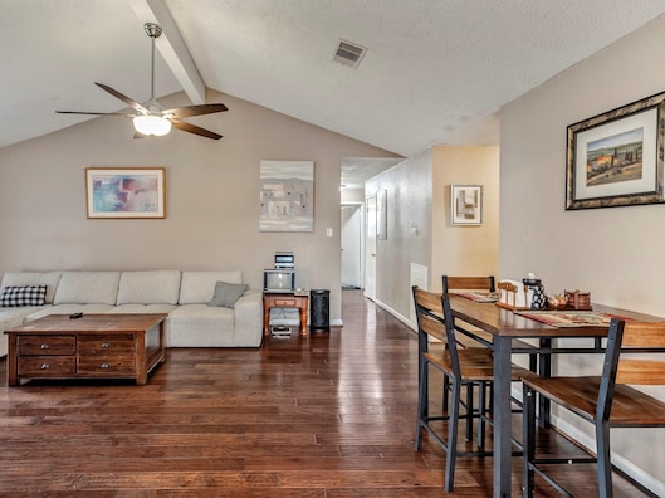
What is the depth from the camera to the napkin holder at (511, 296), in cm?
219.3
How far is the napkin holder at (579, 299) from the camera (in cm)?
209.2
